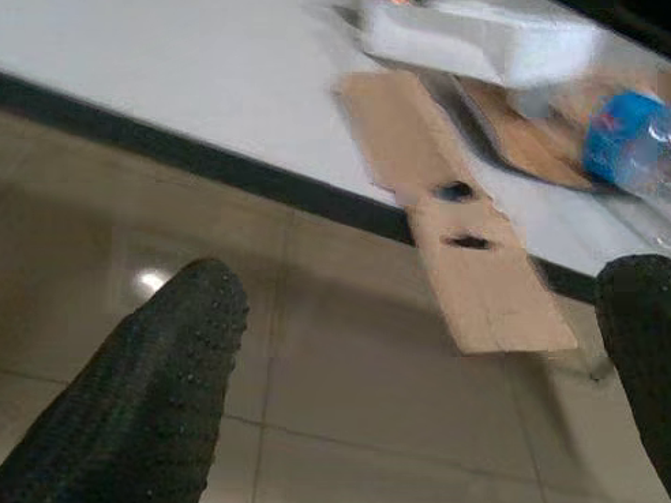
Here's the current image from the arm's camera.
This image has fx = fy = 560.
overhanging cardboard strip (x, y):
<449, 226>
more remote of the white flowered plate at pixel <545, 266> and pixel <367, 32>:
White flowered plate not visible.
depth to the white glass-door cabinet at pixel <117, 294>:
White glass-door cabinet not visible.
